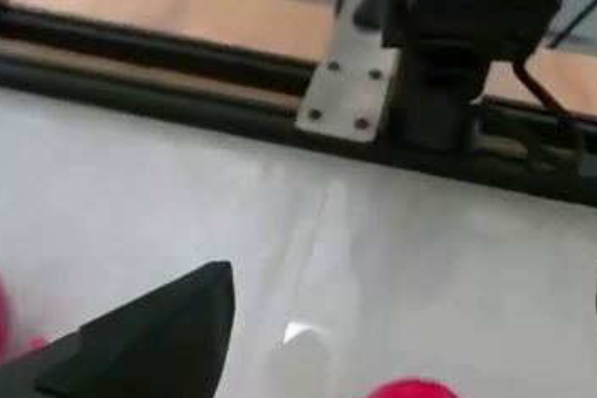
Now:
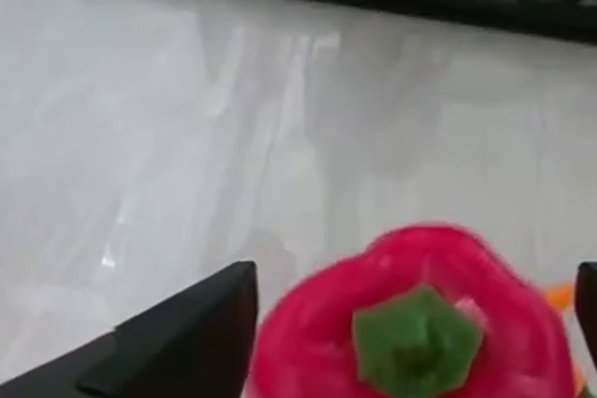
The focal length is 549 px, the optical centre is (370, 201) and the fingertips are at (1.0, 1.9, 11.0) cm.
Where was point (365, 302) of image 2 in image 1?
out of view
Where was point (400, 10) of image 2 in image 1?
[425, 171]
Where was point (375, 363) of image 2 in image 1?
out of view
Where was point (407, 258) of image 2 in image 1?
out of view
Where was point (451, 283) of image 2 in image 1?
out of view
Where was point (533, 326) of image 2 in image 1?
out of view
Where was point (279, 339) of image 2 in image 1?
out of view
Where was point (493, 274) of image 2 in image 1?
out of view
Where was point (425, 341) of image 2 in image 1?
out of view
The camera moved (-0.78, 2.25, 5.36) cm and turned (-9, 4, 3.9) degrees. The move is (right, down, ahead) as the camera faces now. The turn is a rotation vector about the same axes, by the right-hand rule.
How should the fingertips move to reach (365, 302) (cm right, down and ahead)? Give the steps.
Match in image 1: out of view, so can't triangulate
Depth by eye ≈ 11.6 cm
Right of the camera = (x - centre x) · depth / focal length = (365 - 370) · 11.6 / 549 = -0.1 cm
Down from the camera = (y - centre y) · depth / focal length = (302 - 201) · 11.6 / 549 = 2.1 cm
Offset = (right, down, depth) - fingertips = (-0.1, 2.1, 11.6) - (1.0, 1.9, 11.0) = (-1.1, 0.2, 0.6) cm
Is that point where the fingertips would close? maybe
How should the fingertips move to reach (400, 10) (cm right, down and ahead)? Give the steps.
Match in image 1: (425, 171)
Lens distortion: small
Without the rotation = (425, 171) rotated by (9, -4, -3.9) degrees = (382, 81)
Disparity in y = 81 - 10 = 71 px
Pixels from centre = 81 - 201 = -120 px
Depth = (focal length · move down - pixels from centre · move ahead) / disparity = (549 · 2.25 - (-120) · 5.36) / 71 = (1235.25 - (-643.2)) / 71 = 1878.45 / 71 = 26.5 cm
Right of the camera = (x - centre x) · depth / focal length = (400 - 370) · 26.5 / 549 = 1.4 cm
Down from the camera = (y - centre y) · depth / focal length = (10 - 201) · 26.5 / 549 = -9.2 cm
Offset = (right, down, depth) - fingertips = (1.4, -9.2, 26.5) - (1.0, 1.9, 11.0) = (0.4, -11.1, 15.5) cm
Is that point where the fingertips would close? no
